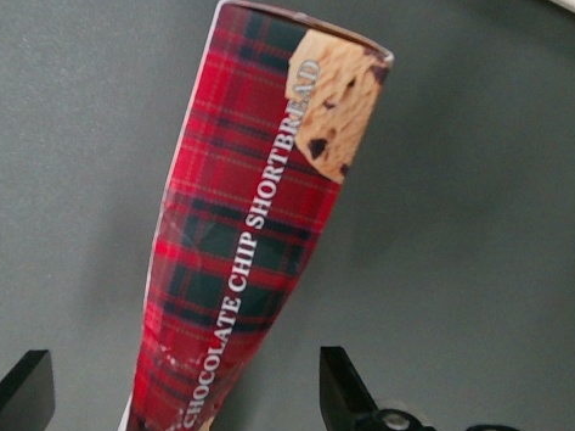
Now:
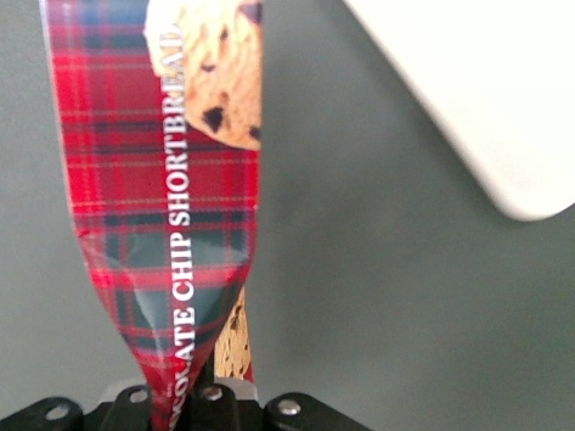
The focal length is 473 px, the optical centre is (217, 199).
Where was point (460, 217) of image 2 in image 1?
[555, 147]
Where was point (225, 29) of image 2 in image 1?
moved
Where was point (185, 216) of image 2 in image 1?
moved
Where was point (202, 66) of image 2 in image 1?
moved
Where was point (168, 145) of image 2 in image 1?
moved
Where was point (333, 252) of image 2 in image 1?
[381, 269]
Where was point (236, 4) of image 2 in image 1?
moved
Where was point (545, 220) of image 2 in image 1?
out of view
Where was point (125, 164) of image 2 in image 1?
moved
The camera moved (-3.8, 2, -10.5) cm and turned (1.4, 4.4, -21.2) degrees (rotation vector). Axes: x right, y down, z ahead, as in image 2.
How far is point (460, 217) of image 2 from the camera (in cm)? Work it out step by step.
Same point in image 1: (555, 147)
Lens distortion: small
With the camera's turn undone = (555, 147) rotated by (-1.4, -4.4, 21.2) degrees = (498, 274)
Disparity in y = 274 - 217 = 57 px
Pixels from centre = 274 - 199 = 75 px
Depth = (focal length * move down - pixels from centre * move ahead) / disparity = (473 * 2 - 75 * (-10.5)) / 57 = (946 - (-787.5)) / 57 = 1733.5 / 57 = 30.4 cm
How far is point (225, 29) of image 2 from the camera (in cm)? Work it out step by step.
Same point in image 1: it moved, so can't triangulate
Depth: about 8.9 cm
